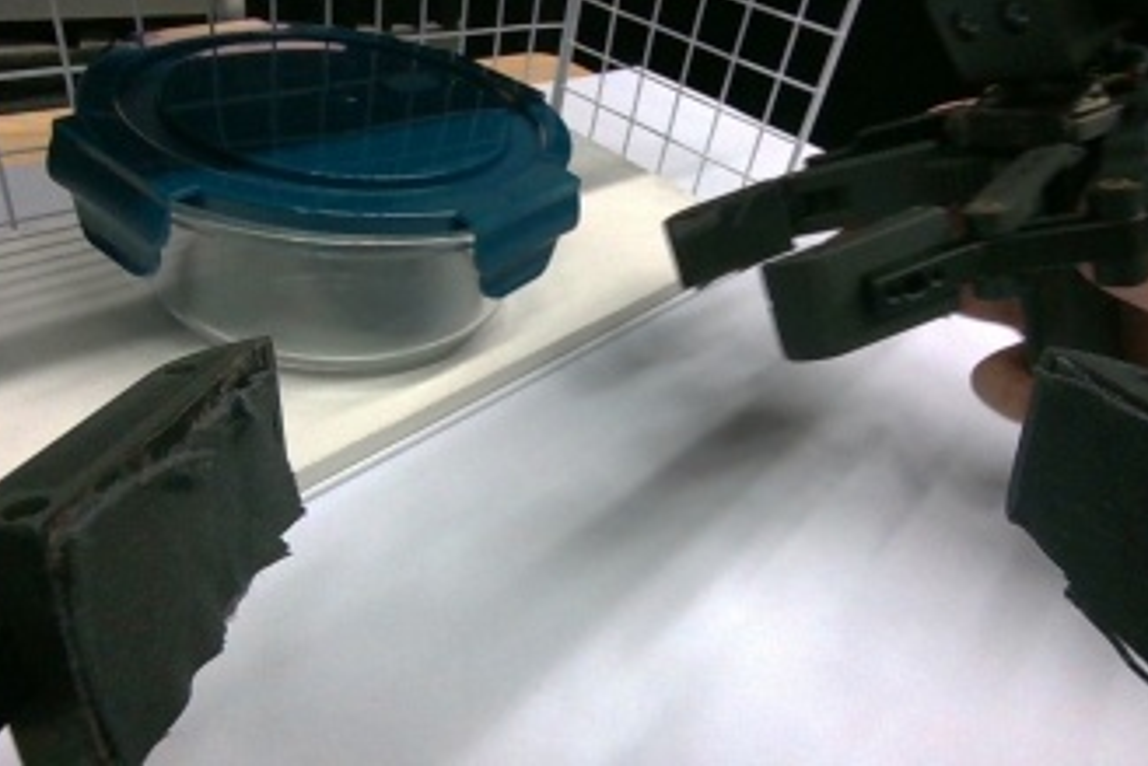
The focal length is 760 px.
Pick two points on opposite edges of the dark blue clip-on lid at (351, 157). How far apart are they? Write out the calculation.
Physical size ≈ 14.0 cm
Opposite edges: (54, 140), (568, 171)
Apparent size = √((568 − 54)² + (171 − 140)²) = 515 px
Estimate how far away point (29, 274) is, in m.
0.250
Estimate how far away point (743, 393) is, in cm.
30.4
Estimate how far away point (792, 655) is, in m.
0.212
